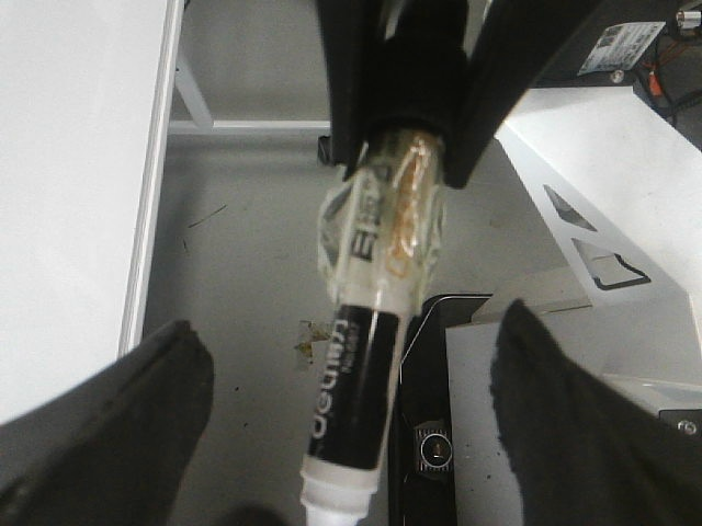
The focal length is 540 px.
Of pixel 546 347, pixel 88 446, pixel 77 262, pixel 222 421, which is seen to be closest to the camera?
pixel 88 446

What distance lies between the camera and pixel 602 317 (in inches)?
21.10

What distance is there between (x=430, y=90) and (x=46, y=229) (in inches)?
13.52

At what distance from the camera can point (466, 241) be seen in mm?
1179

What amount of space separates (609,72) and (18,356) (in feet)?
1.466

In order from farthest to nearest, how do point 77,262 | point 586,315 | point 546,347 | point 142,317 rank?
point 586,315 → point 142,317 → point 77,262 → point 546,347

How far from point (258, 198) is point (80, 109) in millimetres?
788

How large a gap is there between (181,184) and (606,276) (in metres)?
0.937

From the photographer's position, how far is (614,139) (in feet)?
1.344

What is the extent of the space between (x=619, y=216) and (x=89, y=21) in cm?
43.8

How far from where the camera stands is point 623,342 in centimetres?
50.6

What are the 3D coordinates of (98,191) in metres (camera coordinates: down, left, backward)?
(-0.036, 0.190, -0.405)

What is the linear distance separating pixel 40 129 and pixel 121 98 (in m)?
0.081

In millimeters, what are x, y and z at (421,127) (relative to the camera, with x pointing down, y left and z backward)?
(-22, -14, -109)

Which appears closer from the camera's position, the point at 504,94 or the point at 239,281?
the point at 504,94

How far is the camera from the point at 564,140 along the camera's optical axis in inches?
15.92

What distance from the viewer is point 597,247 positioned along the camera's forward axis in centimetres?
49.0

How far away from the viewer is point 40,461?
0.065 meters

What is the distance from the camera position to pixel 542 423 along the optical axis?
0.090 metres

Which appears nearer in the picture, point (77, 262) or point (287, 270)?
point (77, 262)

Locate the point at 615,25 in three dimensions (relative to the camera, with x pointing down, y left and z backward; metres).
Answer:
(-0.140, -0.173, -0.356)

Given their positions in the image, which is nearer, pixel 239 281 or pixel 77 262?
pixel 77 262

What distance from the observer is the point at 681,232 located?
427mm
